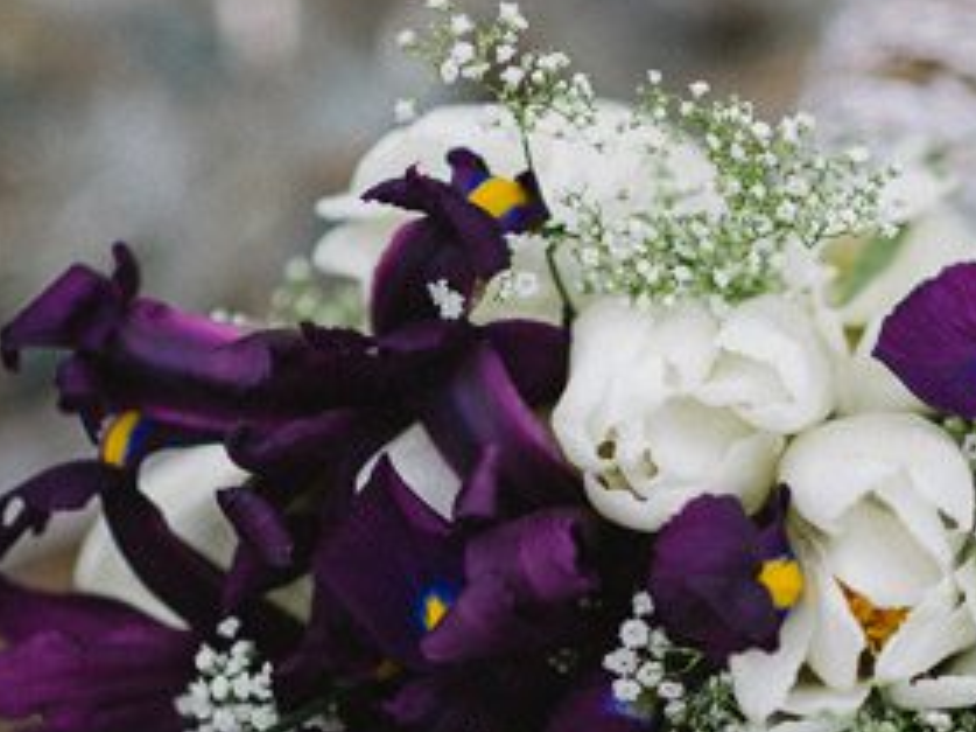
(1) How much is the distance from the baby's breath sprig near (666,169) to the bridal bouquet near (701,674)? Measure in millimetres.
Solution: 78 mm
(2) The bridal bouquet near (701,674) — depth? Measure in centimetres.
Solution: 53 cm
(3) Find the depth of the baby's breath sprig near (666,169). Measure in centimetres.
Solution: 54 cm
